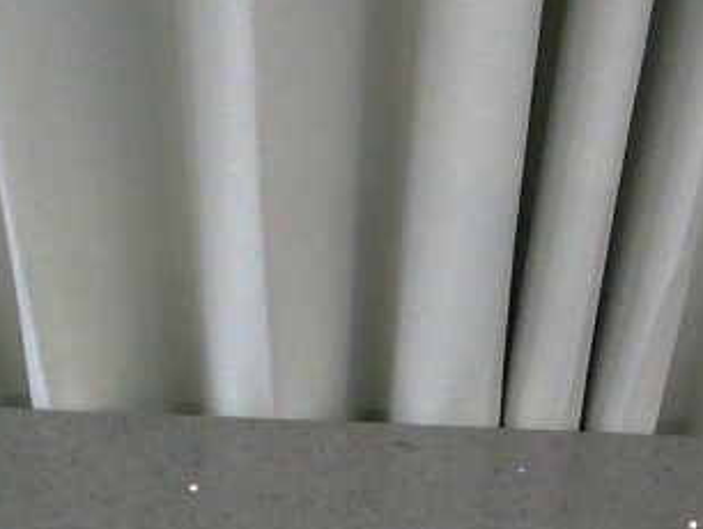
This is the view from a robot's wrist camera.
Need depth of the point at column 118, row 44 from the camera. No need to be exact. -> 56 cm
Work out how far the point at column 272, row 311 is from the camera's viewpoint. No need to be exact. -> 59 cm
the depth at the point at column 8, row 56? No need to be exact. -> 53 cm
